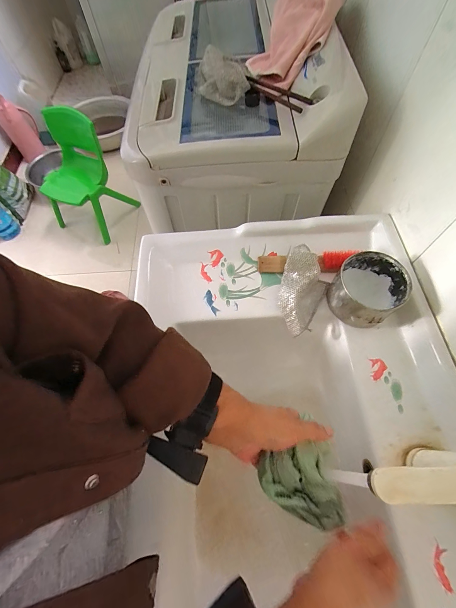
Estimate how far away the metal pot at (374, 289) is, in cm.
44.0
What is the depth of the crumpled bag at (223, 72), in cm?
51.6
